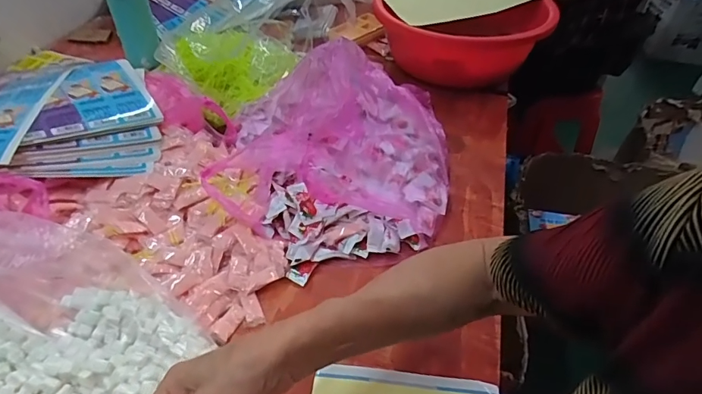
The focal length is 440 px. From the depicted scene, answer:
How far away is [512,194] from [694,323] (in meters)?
0.98

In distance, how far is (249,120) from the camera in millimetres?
640

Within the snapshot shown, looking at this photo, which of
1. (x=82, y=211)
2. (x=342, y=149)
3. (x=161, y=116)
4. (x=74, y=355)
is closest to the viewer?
(x=74, y=355)

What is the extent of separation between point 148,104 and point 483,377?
53.5 centimetres

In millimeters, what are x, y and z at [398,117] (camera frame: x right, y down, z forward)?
(72, -120, 670)

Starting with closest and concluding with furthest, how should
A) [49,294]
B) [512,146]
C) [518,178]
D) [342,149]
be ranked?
[49,294]
[342,149]
[518,178]
[512,146]

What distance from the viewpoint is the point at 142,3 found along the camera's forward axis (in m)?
0.78

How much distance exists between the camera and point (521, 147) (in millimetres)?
1393

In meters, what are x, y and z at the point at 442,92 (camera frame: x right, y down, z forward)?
(0.167, -0.191, 0.808)

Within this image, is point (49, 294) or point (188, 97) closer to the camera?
point (49, 294)

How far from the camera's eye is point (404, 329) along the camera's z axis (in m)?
0.35

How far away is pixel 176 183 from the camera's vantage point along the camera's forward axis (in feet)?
1.79

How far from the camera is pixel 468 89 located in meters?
0.82

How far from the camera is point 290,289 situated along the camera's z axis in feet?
1.64

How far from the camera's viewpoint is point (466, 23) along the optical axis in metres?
0.81

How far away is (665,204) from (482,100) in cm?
59.6

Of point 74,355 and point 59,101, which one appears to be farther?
point 59,101

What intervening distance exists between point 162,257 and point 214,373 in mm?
247

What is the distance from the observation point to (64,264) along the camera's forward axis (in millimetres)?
467

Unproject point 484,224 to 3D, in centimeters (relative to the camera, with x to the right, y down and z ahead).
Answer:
(17.5, 3.6, 57.8)

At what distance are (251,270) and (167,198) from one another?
0.14m

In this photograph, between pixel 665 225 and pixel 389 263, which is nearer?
pixel 665 225

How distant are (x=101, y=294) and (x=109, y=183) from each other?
0.16 meters
